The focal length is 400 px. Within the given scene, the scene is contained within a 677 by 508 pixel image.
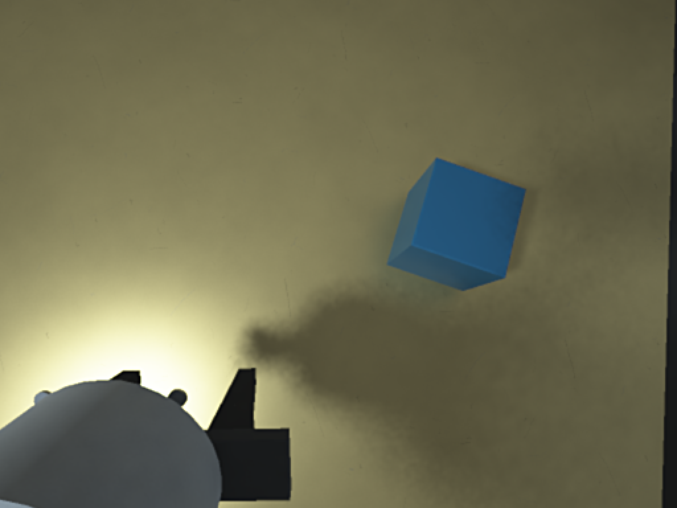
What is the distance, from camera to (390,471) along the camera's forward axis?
244mm

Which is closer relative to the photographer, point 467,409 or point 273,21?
point 467,409

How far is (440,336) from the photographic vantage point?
268mm

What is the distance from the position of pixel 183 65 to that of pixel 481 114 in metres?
0.220

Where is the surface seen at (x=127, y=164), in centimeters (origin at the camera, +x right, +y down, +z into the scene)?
(-14.1, -5.9, 26.5)

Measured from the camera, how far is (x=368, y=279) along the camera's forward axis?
0.270 m

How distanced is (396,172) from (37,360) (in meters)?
0.258

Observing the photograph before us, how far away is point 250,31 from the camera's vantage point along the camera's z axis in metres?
0.300

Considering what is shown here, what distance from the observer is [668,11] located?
14.03 inches

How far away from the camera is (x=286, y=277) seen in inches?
10.34

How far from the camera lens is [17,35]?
0.276m

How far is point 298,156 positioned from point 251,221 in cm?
5.7

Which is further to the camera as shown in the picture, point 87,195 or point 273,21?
point 273,21

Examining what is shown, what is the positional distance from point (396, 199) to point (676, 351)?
46.7 centimetres

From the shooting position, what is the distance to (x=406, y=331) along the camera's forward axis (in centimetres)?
26.5

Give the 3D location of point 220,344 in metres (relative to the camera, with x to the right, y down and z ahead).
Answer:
(-0.074, 0.057, 0.247)

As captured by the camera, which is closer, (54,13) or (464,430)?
(464,430)
